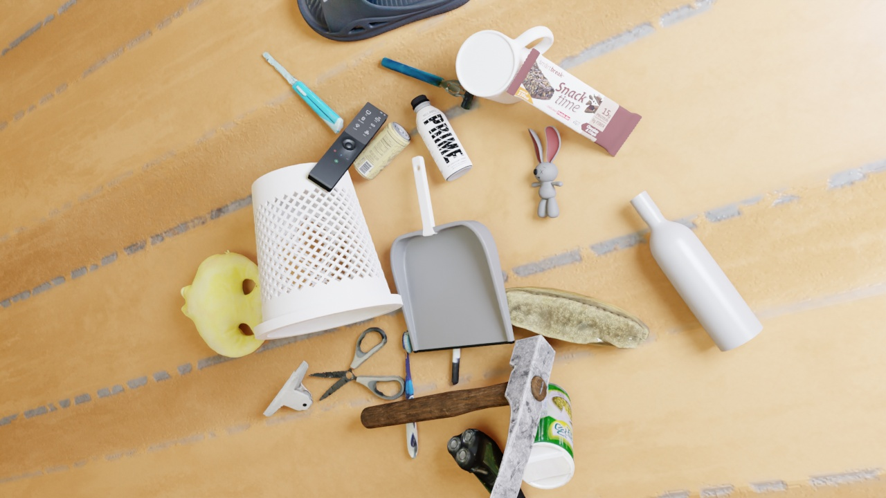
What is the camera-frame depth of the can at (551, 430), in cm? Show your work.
Opposite edges: (561, 387), (534, 487)
Actual size across the view ≈ 12.5 cm
Size in the image = √((561 − 534)² + (487 − 387)²) = 104 px
Focal length ≈ 640 px
Distance = focal length × actual size / size in the image = 640 × 12.5 / 104 = 76.9 cm
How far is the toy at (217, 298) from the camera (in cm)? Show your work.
Opposite edges: (227, 252), (227, 357)
Actual size across the view ≈ 16.6 cm
Size in the image = 357 − 252 = 105 px
Distance = focal length × actual size / size in the image = 640 × 16.6 / 105 = 101.2 cm
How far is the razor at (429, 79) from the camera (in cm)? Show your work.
Opposite edges: (383, 57), (473, 104)
Actual size across the view ≈ 13.3 cm
Size in the image = √((473 − 383)² + (104 − 57)²) = 102 px
Distance = focal length × actual size / size in the image = 640 × 13.3 / 102 = 83.5 cm
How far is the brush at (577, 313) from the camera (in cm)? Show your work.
Opposite edges: (508, 303), (649, 335)
Actual size across the view ≈ 17.9 cm
Size in the image = √((649 − 508)² + (335 − 303)²) = 145 px
Distance = focal length × actual size / size in the image = 640 × 17.9 / 145 = 79.0 cm
